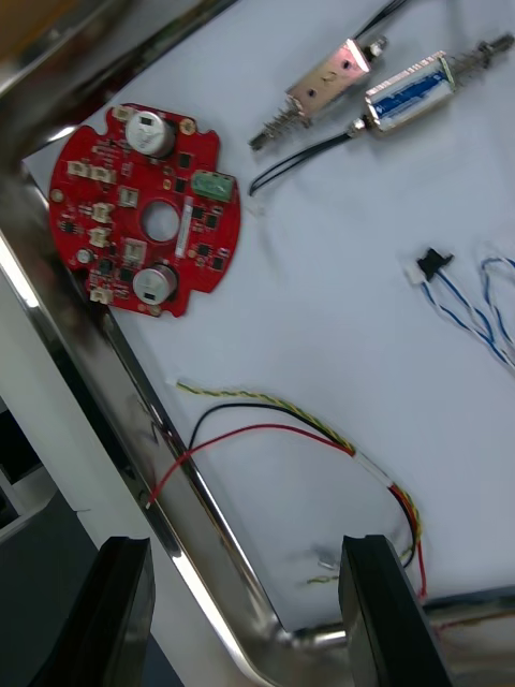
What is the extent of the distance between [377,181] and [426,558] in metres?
0.19

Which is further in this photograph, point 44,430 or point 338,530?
point 44,430

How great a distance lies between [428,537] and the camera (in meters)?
0.21

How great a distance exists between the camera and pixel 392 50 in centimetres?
16.1

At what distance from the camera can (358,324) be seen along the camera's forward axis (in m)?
0.19

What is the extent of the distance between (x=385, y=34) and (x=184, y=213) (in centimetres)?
10.6

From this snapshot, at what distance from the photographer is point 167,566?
10.35 inches

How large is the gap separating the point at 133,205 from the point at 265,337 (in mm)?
86

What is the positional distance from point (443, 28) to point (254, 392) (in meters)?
0.17

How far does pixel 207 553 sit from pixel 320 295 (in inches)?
5.93

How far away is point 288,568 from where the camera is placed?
24.0cm

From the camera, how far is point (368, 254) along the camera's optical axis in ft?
0.60

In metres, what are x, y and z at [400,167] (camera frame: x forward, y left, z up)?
(0.171, -0.062, 0.071)

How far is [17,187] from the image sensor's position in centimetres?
20.2

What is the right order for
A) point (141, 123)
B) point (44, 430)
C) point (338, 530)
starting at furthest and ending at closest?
point (44, 430) > point (338, 530) > point (141, 123)

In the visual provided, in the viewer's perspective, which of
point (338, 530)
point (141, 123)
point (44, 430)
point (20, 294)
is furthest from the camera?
point (44, 430)

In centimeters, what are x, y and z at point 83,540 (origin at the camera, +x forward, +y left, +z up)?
(30.5, 12.0, -14.3)

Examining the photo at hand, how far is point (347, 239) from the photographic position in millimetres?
184

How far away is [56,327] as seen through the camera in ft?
0.65

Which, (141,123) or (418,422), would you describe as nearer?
(141,123)

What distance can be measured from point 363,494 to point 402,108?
17.5 cm

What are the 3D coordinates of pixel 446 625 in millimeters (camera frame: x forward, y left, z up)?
(218, -103, -147)

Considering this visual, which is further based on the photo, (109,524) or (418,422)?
(109,524)
